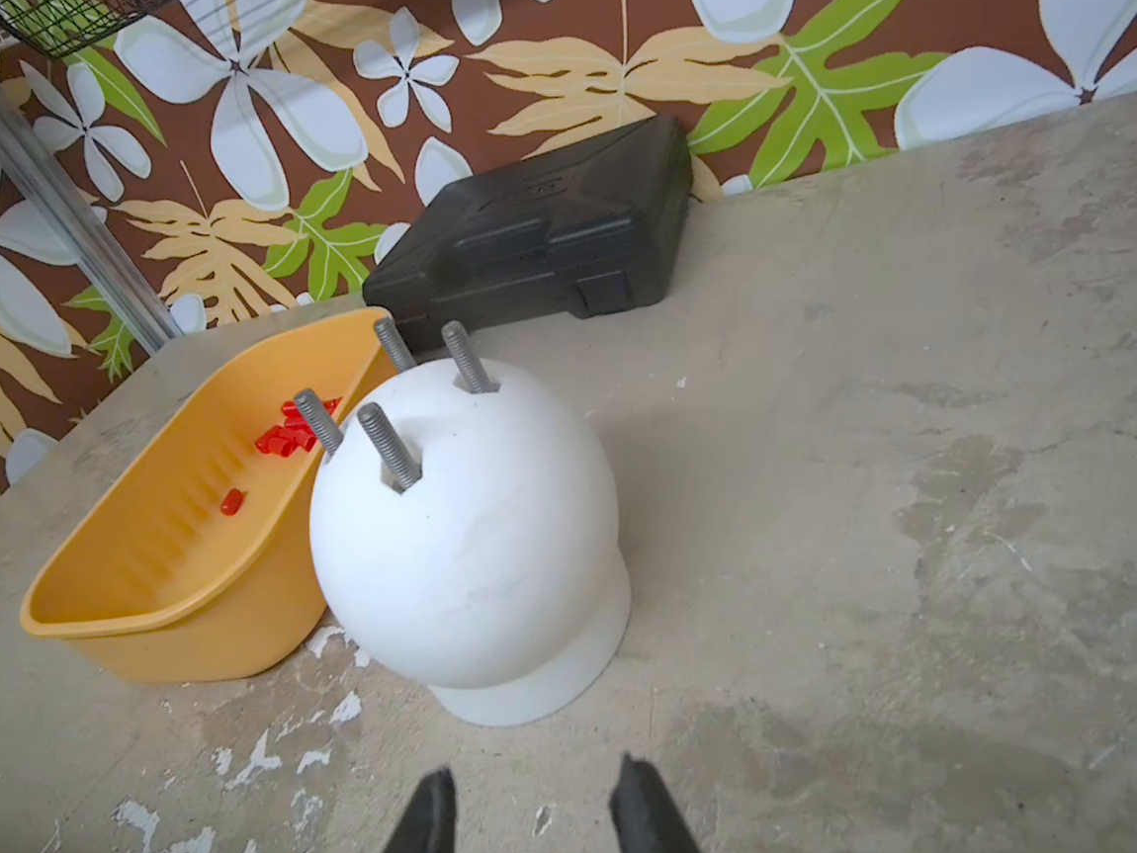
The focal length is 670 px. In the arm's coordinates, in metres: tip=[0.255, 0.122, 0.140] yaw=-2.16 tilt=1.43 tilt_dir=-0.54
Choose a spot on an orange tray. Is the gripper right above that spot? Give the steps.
Orange tray: pixel (203, 620)
Spot straight below the gripper: below the picture
Gap right in the picture ≈ -0.188 m
Gap up in the picture ≈ 0.146 m
Picture right, in the arm's axes = (cos(yaw), sin(yaw)) = (cos(-2.16), sin(-2.16)) = (-0.556, -0.831)
Picture up, in the arm's axes = (-sin(yaw), cos(yaw)) = (0.831, -0.556)
Move = gap right × picture right + gap up × picture up = -0.188 × (-0.556, -0.831) + 0.146 × (0.831, -0.556) = (0.226, 0.075) m
Goal = tip + move = (0.255, 0.122) + (0.226, 0.075) = (0.481, 0.197) m
Length of the move = √(0.226² + 0.075²) = 0.238 m
Lined up (within 0.02 m)? 0.238 ≥ 0.02, so no
